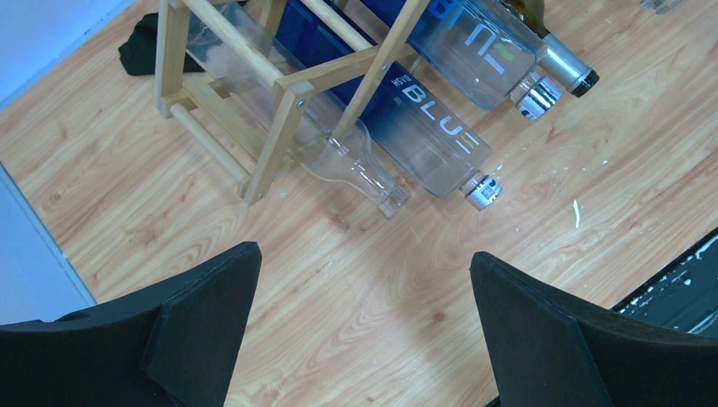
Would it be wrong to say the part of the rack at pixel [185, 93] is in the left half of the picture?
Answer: No.
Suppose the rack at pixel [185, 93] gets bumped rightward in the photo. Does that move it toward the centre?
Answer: Yes.
